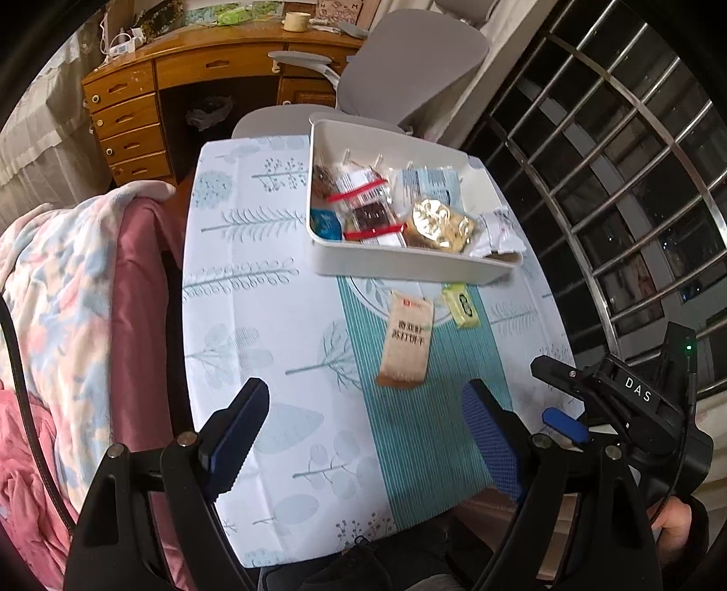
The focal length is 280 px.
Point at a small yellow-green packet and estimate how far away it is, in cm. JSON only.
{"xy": [461, 303], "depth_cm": 38.5}
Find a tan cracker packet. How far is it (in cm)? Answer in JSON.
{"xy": [407, 343], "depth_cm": 33.9}
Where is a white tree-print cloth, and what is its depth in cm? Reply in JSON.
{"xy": [246, 255], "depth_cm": 33.8}
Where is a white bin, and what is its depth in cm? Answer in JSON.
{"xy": [409, 266], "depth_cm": 34.3}
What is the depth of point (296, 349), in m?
0.313
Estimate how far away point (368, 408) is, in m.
0.310
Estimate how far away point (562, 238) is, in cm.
54.6
